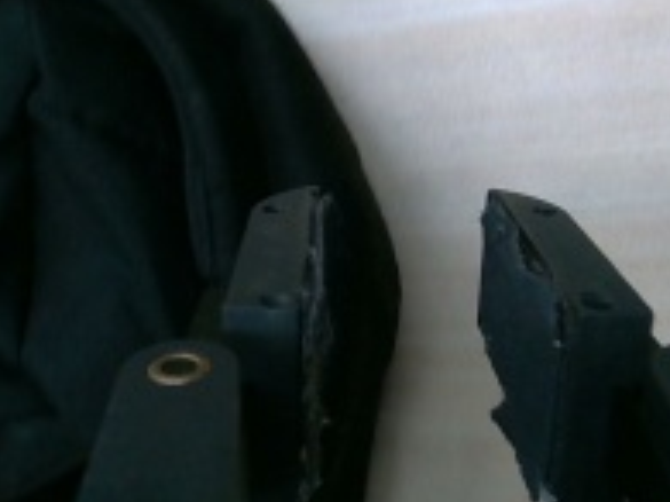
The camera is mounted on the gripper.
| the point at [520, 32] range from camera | 183mm |
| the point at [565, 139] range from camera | 176mm |
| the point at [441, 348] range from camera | 179mm |
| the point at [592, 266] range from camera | 83mm |
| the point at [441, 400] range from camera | 177mm |
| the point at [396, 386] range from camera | 180mm |
